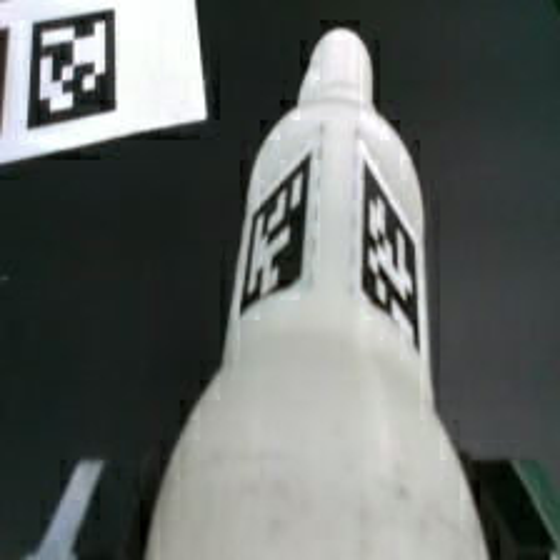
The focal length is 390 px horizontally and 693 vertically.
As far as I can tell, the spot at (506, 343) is 0.20 m from the camera.
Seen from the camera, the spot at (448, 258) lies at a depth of 0.21 m.
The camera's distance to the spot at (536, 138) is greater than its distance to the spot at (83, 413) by 0.06 m.
